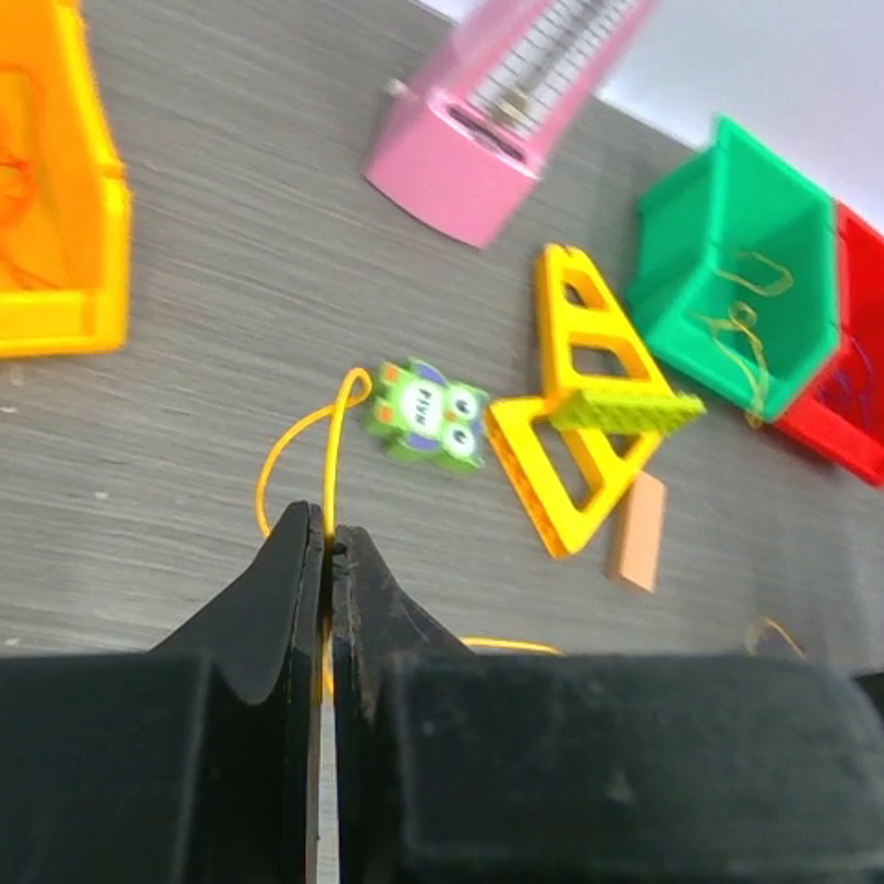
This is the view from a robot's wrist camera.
Could a parallel gripper set to 120 millimeters close around the green bin near 709,203? (Y/N) Answer: N
I'd like to know which is nearer the camera: the green bin near 709,203 or the owl block near 428,409. Answer: the owl block
Could you estimate how far the red bin near 868,415 is from the camera? Answer: 623 millimeters
How far is the little wooden block near 639,520 from me, looking through this camera? Answer: 488 millimeters
